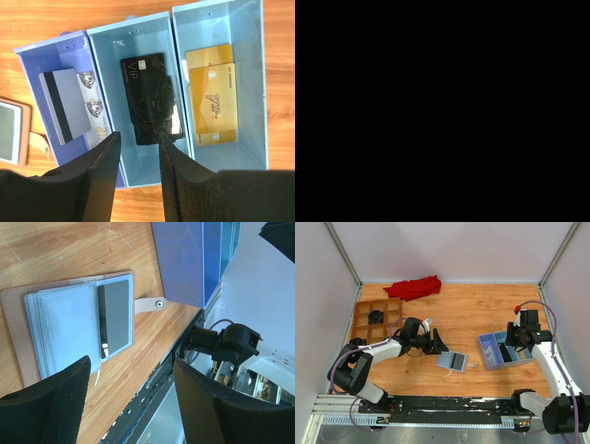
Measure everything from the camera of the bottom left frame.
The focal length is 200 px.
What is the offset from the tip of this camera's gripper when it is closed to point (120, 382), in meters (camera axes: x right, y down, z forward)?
(-0.030, 0.055, 0.149)

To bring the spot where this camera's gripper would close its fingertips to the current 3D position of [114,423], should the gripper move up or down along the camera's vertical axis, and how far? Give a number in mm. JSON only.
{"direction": "down", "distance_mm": 123}

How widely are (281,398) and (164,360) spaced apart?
4.935 metres

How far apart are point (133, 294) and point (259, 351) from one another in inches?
13.00

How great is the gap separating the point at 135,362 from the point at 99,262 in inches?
6.79

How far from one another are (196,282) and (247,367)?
27.1cm

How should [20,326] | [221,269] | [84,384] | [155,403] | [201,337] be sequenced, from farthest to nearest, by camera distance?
1. [201,337]
2. [155,403]
3. [221,269]
4. [20,326]
5. [84,384]

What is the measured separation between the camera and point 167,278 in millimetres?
320

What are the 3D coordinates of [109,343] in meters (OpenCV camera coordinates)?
(-0.046, 0.012, 0.238)

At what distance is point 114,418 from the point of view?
30.7 centimetres

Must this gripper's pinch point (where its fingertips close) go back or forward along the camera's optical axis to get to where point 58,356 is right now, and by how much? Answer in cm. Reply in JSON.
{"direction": "forward", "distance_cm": 2.3}

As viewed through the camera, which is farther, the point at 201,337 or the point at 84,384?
the point at 201,337

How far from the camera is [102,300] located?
0.682 feet

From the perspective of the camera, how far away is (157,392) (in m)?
0.434

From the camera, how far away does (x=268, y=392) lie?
455.9 cm

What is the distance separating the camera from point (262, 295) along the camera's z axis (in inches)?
26.83

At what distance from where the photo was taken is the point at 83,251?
0.184 metres

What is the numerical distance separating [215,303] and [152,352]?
1.428ft

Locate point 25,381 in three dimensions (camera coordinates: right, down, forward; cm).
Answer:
(-10.3, 4.0, 15.9)

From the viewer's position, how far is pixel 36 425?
0.204 ft

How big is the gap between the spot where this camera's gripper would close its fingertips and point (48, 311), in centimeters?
7.7

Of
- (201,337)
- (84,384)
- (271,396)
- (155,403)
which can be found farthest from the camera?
(271,396)

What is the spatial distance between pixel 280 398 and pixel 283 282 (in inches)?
182.56

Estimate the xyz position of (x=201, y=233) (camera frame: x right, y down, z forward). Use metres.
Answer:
(0.064, -0.118, 0.240)

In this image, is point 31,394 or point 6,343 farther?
point 6,343

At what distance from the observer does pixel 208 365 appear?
897mm

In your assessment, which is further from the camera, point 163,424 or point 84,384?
point 163,424
